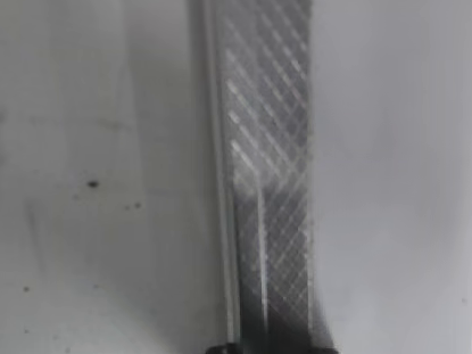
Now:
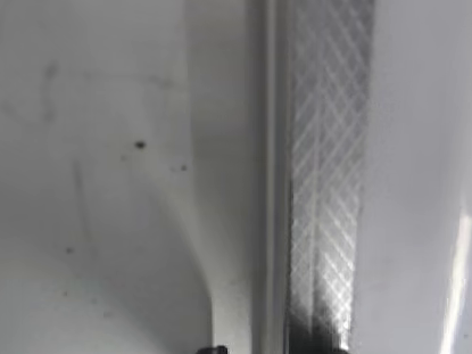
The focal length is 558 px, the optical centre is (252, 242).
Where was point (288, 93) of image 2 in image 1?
[230, 131]
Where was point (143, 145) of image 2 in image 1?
[96, 184]
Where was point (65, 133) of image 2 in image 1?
[15, 177]
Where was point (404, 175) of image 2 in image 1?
[358, 206]
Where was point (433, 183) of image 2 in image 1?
[390, 213]
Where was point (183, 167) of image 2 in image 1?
[137, 205]
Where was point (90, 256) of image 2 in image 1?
[47, 295]
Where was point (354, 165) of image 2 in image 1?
[305, 198]
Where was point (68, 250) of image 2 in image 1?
[26, 290]
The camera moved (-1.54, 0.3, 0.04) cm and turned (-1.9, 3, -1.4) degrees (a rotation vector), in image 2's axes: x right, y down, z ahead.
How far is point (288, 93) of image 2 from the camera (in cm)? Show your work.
Same point in image 1: (230, 131)
Lens distortion: small
With the camera's turn undone = (230, 131) rotated by (1.9, -3, 1.4) degrees = (203, 110)
Shift in x = 203 - 288 = -85 px
Pixels from centre = 203 - 252 = -49 px
Depth = (focal length · move right - pixels from centre · move ahead) / shift = (558 · (-1.54) - (-49) · 0.04) / (-85) = (-859.32 - (-1.96)) / (-85) = -857.36 / (-85) = 10.1 cm
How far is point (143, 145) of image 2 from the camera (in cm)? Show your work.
Same point in image 1: (96, 184)
Lens distortion: small
With the camera's turn undone = (96, 184) rotated by (1.9, -3, 1.4) degrees = (65, 160)
Shift in x = 65 - 143 = -78 px
Pixels from centre = 65 - 252 = -187 px
Depth = (focal length · move right - pixels from centre · move ahead) / shift = (558 · (-1.54) - (-187) · 0.04) / (-78) = (-859.32 - (-7.48)) / (-78) = -851.84 / (-78) = 10.9 cm
